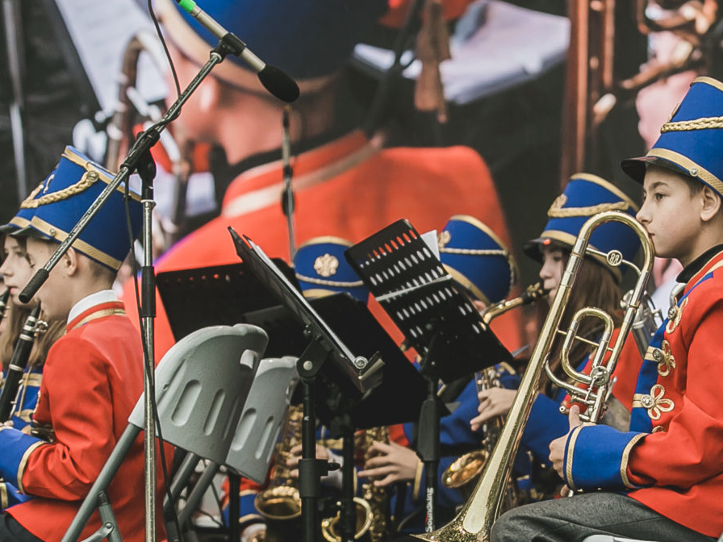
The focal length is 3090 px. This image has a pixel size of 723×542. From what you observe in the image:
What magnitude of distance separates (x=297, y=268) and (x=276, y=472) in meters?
1.25

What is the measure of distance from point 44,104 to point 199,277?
5554mm

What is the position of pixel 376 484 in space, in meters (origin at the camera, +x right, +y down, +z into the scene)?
(0.05, 0.71, 10.28)

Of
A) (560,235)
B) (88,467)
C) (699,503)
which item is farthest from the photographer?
(560,235)

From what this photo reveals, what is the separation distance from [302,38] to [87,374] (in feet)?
19.0

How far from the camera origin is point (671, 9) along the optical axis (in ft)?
41.5

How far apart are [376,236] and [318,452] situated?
3.14m

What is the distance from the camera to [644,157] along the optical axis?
7.13 m

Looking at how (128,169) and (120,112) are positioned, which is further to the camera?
(120,112)

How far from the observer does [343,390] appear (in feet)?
26.5

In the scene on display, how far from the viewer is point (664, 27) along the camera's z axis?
12634 millimetres

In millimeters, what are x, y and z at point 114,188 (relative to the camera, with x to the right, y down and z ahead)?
(-580, -194, 7270)

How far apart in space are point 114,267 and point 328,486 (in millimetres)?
1803

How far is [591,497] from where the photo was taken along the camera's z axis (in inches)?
266

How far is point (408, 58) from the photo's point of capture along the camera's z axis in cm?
1337

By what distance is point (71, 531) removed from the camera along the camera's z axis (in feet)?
24.3

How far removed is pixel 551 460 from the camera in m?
7.17

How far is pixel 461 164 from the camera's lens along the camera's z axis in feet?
43.0

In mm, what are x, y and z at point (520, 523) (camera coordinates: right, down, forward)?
(343, 546, 6668)

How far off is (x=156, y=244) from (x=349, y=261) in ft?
18.8

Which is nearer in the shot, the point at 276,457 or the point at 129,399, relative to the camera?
the point at 129,399

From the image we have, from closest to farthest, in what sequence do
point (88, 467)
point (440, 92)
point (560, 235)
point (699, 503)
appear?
point (699, 503)
point (88, 467)
point (560, 235)
point (440, 92)
